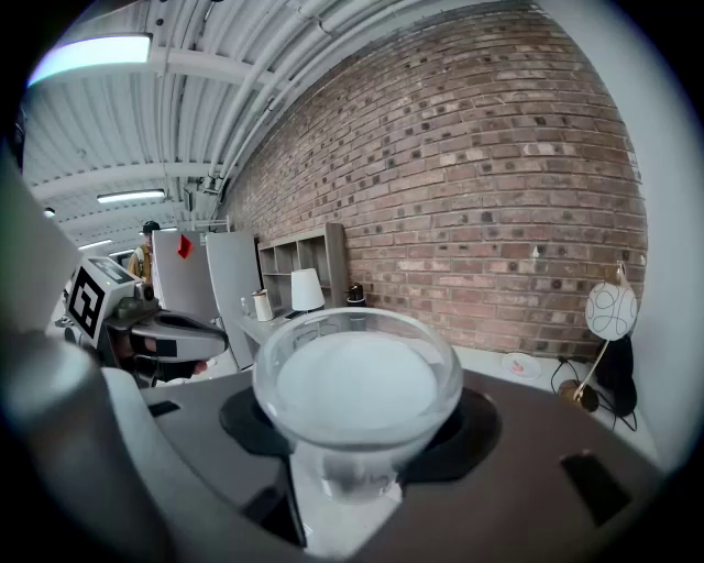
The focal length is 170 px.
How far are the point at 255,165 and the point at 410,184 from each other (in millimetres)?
1917

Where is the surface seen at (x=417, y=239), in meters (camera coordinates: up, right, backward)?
(0.167, 0.262, -0.656)

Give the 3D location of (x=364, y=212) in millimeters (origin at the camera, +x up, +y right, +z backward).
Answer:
(331, 51, -791)

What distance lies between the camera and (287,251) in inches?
48.01

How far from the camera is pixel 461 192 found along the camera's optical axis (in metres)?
0.508

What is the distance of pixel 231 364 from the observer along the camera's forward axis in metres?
1.716

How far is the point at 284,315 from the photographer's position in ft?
4.087

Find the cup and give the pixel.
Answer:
(354, 385)

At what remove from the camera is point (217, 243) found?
1328mm

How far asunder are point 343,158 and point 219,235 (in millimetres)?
1383

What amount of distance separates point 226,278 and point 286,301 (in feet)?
2.247

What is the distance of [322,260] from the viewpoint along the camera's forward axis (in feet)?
3.382

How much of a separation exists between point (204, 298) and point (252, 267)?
0.583 m

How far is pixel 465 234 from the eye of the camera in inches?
20.96

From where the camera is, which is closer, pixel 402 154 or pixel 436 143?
pixel 436 143

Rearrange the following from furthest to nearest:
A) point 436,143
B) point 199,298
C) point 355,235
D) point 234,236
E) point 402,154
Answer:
point 234,236
point 199,298
point 355,235
point 402,154
point 436,143

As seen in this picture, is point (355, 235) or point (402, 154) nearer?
point (402, 154)

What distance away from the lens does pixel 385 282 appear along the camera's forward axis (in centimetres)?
79.6
